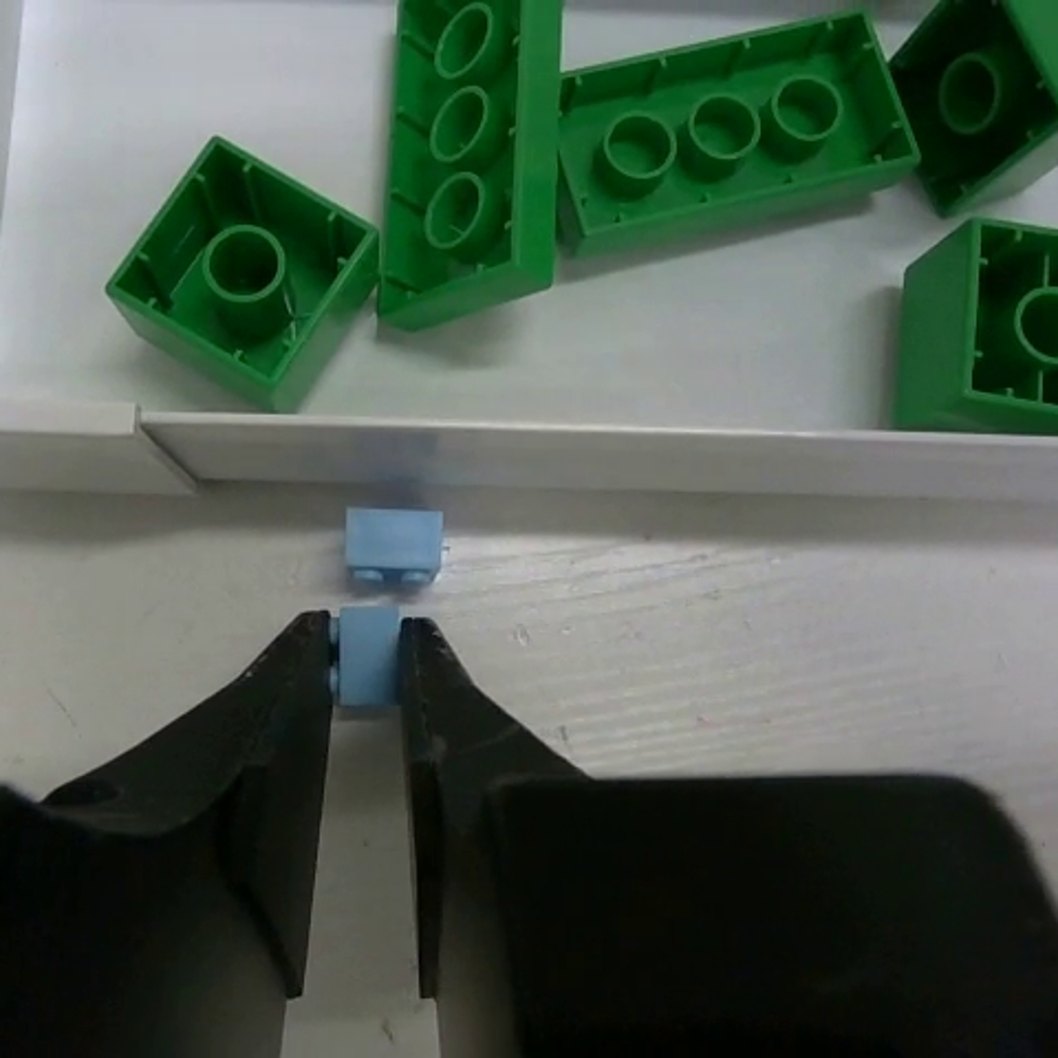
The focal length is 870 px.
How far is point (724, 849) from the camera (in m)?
0.033
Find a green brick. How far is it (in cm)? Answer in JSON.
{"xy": [247, 276], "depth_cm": 14.4}
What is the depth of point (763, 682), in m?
0.154
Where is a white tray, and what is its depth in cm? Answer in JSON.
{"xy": [724, 364], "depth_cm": 16.0}
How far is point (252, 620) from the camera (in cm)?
15.4
